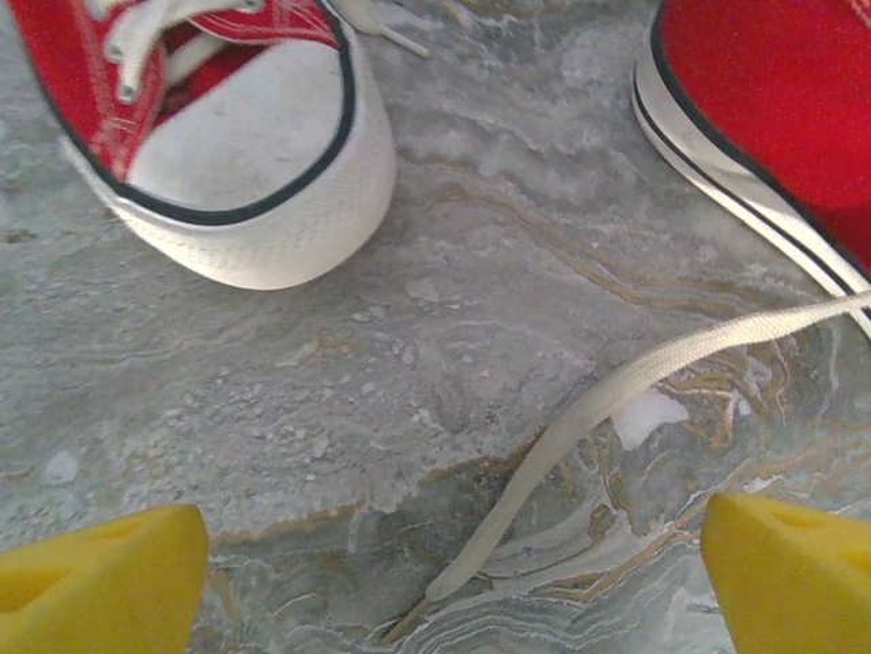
how far to strafe and how far to raise or lower to aim at the shoe at pixel (225, 123)
Round it.
Answer:
Left: 0.06 m, up: 0.06 m.
How much should the hand move in the plane normal to the approach direction to point right at the white sole at pixel (730, 184)? Round it.
Answer:
Right: 0.08 m, up: 0.04 m.
Suppose you drive the end effector forward by 0.06 m. Would you still come up short of the shoe at pixel (225, 123)?
Answer:
Yes.
the depth at the white sole at pixel (730, 184)? Round it.
Answer:
0.15 m.
